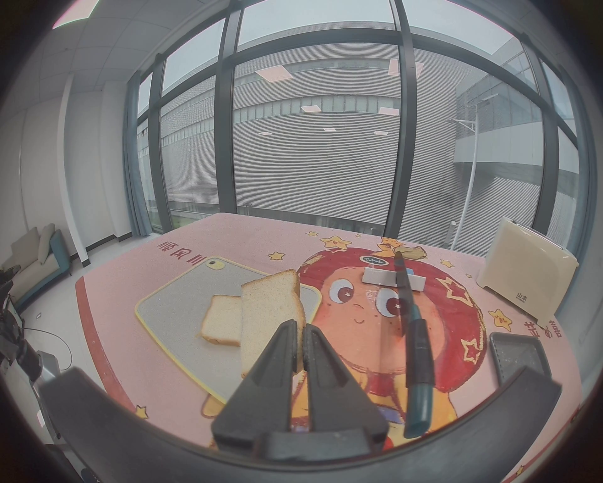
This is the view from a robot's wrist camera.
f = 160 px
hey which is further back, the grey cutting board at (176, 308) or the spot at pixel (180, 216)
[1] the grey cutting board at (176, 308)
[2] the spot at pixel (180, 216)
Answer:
2
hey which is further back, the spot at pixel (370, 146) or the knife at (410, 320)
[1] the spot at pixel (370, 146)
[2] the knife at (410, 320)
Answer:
1
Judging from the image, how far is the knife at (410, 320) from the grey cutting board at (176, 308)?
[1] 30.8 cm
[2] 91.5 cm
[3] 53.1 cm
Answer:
1
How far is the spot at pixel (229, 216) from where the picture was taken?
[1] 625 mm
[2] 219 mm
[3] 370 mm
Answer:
1
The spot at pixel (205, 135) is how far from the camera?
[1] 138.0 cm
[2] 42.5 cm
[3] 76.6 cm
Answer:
1
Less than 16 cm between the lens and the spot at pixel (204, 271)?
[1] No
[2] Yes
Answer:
1
